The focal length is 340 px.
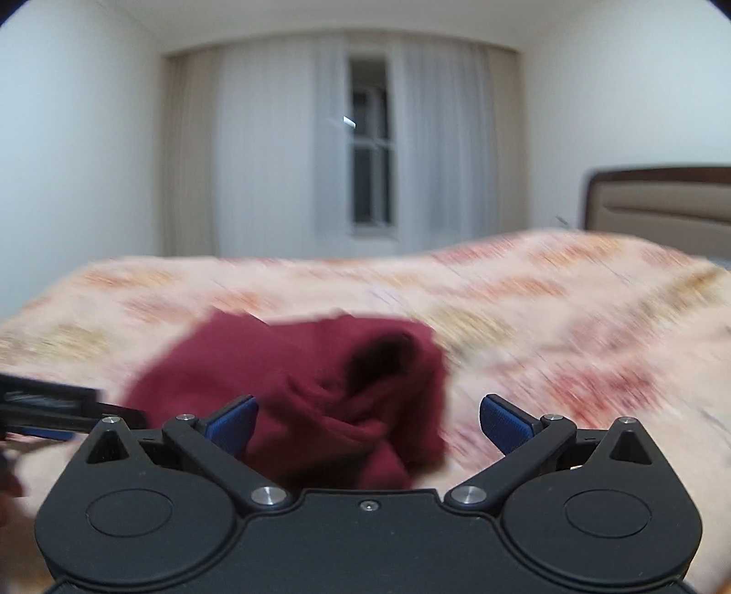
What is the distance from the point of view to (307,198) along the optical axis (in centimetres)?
257.8

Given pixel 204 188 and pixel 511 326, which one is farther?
pixel 204 188

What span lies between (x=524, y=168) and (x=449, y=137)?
70.8 cm

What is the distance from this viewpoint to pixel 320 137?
2456mm

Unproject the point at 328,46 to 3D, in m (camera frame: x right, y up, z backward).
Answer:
(-0.357, 2.249, -2.214)

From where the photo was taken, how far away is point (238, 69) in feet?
7.193

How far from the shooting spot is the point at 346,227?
8.745 ft

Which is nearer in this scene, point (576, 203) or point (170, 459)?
point (170, 459)

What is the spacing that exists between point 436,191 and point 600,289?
89.94 inches

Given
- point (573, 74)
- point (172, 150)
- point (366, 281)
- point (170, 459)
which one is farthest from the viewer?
point (172, 150)

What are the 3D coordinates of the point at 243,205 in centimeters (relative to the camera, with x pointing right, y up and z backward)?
(-103.3, 87.5, -254.7)

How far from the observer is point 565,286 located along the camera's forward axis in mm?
613

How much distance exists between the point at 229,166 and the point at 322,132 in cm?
80.9

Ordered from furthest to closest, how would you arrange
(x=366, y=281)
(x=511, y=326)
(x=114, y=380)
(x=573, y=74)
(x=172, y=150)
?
(x=172, y=150)
(x=573, y=74)
(x=366, y=281)
(x=511, y=326)
(x=114, y=380)

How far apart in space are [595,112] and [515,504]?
2406 millimetres

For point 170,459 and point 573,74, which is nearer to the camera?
point 170,459

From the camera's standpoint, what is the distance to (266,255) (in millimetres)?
2666

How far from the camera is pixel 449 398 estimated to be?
28.8 cm

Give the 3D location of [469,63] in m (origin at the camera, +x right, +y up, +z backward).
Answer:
(0.873, 2.200, -2.327)

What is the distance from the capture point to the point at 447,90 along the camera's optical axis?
7.876ft

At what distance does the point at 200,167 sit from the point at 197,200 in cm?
28.3

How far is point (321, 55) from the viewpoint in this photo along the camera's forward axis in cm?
223.8

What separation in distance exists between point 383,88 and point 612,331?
11.104 feet
